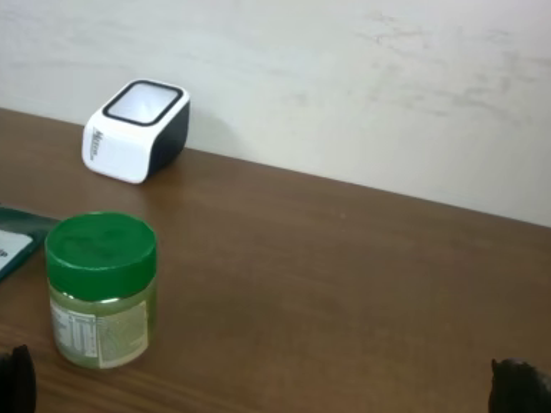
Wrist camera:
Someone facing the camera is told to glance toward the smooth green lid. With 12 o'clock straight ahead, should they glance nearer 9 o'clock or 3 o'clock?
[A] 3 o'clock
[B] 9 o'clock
[A]
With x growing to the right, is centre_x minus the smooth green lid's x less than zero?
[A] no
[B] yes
[A]
